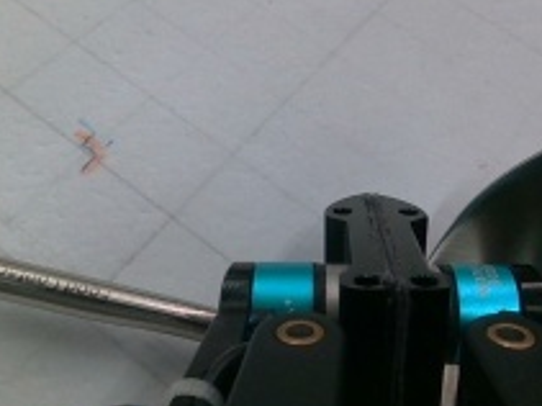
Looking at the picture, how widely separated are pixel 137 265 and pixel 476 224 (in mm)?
64

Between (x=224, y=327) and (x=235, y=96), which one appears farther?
(x=235, y=96)

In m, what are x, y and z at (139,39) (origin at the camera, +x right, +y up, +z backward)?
(-0.031, 0.038, -0.135)

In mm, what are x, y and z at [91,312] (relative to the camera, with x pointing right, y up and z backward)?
(-32, -20, -102)

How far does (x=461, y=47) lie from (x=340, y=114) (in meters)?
0.04

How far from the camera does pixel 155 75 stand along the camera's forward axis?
0.13m

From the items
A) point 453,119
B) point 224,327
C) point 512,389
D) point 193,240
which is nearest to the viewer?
point 512,389

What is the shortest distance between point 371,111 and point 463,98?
0.03 metres

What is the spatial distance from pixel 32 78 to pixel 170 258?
53 millimetres

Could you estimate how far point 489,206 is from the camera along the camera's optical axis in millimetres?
98

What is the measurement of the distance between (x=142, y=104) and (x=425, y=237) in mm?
70

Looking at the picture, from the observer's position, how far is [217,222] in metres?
0.11

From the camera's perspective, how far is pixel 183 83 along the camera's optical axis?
130 millimetres

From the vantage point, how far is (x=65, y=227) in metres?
0.11

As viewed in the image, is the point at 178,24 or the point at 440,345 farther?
the point at 178,24

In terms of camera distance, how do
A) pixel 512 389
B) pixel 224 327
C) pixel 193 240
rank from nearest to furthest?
pixel 512 389, pixel 224 327, pixel 193 240

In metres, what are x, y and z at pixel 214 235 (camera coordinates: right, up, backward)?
(-0.011, -0.006, -0.113)

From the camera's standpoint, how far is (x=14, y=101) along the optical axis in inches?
4.89

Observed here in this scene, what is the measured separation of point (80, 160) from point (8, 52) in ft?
0.11

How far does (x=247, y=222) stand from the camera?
4.52 inches

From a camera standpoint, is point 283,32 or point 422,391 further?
point 283,32

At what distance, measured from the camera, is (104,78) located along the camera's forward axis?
0.13 metres

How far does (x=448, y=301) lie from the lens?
72 millimetres
